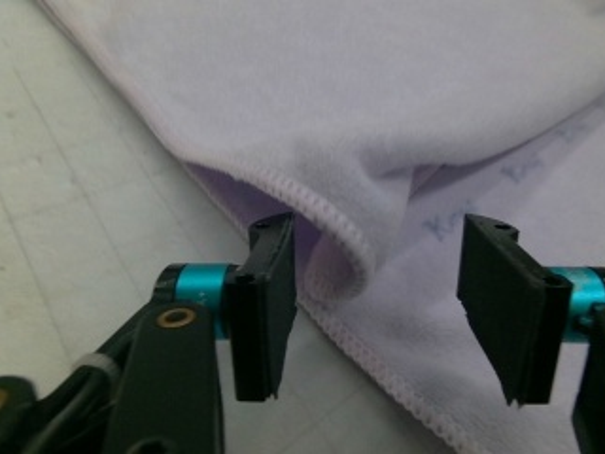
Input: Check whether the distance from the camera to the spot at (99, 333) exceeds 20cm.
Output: no
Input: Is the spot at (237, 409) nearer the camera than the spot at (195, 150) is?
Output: yes
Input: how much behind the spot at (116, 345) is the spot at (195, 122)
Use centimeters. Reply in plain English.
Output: My estimate is 8.8cm.
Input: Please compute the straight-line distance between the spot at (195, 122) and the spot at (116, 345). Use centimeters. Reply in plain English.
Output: Around 10.6cm, point to point.
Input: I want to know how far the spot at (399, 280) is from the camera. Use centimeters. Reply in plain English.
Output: The depth is 11.7cm.
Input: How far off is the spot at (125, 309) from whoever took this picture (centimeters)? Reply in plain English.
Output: Approximately 11.4cm.
